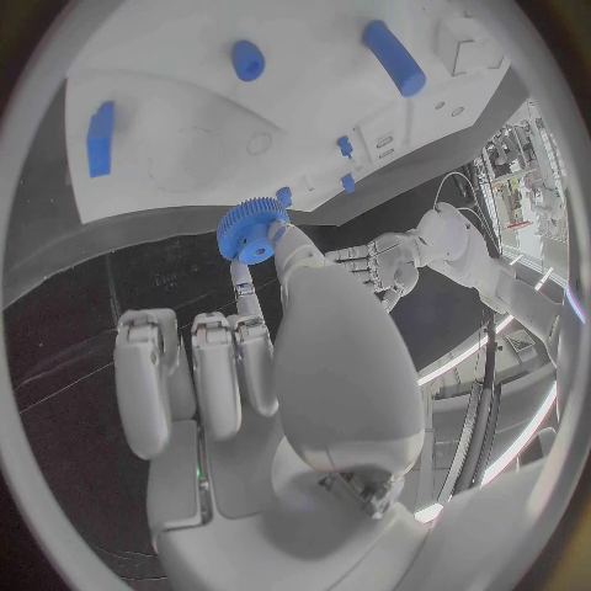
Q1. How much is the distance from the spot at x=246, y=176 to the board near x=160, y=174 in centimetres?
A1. 9.0

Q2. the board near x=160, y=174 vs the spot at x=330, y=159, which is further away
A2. spot at x=330, y=159

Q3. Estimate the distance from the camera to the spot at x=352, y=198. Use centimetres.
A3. 41.5

